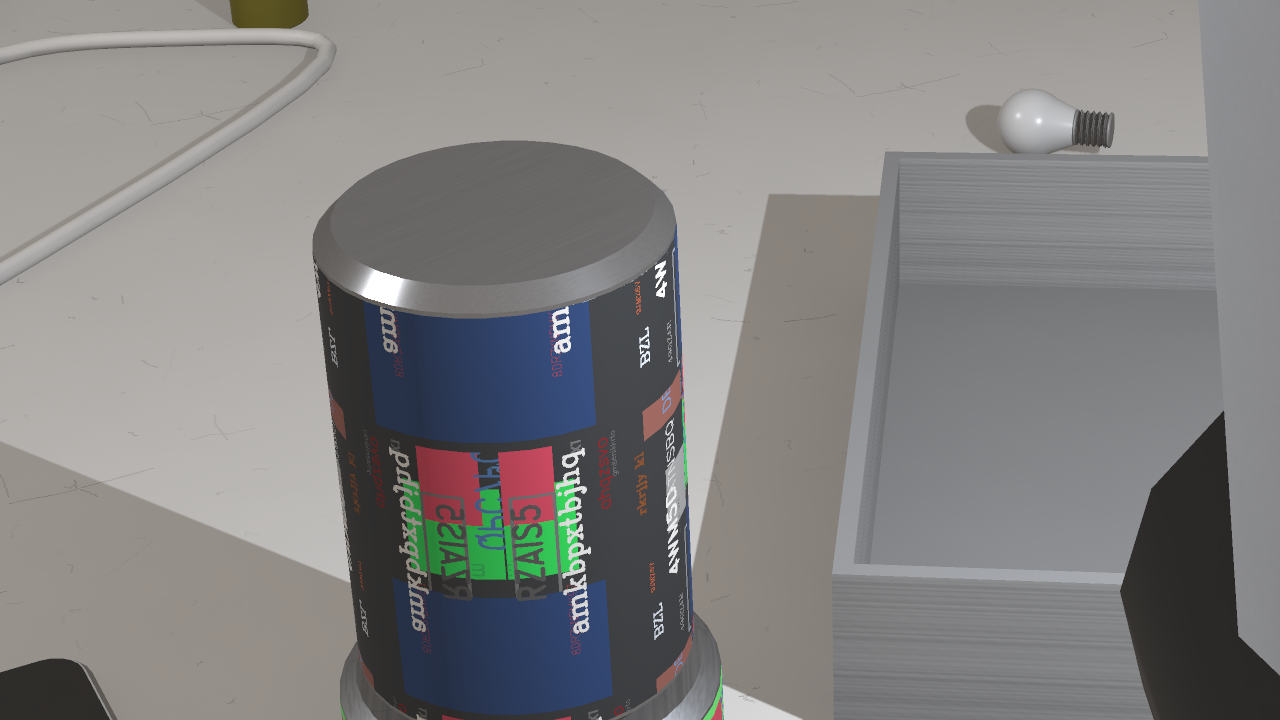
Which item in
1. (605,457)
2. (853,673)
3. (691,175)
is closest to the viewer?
(605,457)

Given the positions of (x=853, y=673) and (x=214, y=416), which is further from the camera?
(x=214, y=416)

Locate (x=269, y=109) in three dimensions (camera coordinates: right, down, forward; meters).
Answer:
(-0.128, -0.087, 0.955)

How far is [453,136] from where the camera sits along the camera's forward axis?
3.084 feet

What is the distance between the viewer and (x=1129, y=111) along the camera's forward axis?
36.74 inches

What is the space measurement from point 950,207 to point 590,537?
0.283m

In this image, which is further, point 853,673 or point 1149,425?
point 1149,425

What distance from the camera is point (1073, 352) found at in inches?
30.93

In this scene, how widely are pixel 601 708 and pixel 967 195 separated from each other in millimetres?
279

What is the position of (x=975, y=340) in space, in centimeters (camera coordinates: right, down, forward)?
(9.6, -0.6, 79.4)

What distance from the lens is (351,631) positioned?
68.6cm

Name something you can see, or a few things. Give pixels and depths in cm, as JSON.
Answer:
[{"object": "can", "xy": [510, 431], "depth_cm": 54.3}]

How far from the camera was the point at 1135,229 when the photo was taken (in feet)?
2.650

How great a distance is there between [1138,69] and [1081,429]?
25.1cm

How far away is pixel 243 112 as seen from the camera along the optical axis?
965mm

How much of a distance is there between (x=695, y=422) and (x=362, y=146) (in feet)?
0.723

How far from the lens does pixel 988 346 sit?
79.1 centimetres

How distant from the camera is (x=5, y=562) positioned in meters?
0.721
